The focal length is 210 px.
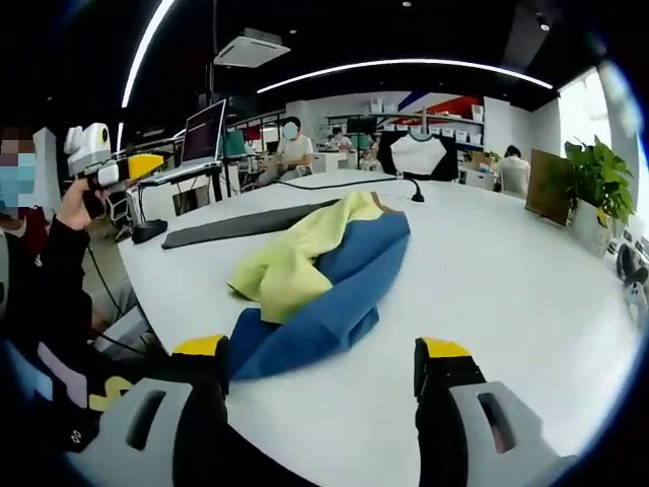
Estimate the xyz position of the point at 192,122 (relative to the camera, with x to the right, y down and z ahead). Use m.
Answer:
(-0.601, -0.555, 0.736)

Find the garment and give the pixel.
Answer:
[325, 274]

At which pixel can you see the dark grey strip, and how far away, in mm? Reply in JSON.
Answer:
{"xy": [243, 224], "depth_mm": 398}

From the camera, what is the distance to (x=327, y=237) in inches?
10.94

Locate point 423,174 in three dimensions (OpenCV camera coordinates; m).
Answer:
(0.544, -0.370, 1.024)

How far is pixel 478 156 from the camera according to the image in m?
2.23

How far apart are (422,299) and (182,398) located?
21.2cm

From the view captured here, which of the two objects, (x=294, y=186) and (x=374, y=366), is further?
(x=294, y=186)

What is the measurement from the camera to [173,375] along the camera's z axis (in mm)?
58

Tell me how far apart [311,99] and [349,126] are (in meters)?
2.83

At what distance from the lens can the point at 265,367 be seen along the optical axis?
12.3 cm

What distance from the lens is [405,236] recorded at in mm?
313

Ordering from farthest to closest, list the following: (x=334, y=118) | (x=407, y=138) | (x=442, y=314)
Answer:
(x=334, y=118) → (x=407, y=138) → (x=442, y=314)

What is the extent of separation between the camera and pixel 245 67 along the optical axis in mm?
2750

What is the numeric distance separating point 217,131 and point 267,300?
73.0cm

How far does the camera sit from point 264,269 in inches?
8.67

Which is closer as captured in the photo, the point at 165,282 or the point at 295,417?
the point at 295,417

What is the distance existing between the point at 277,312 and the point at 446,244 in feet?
0.93

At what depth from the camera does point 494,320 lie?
152 millimetres
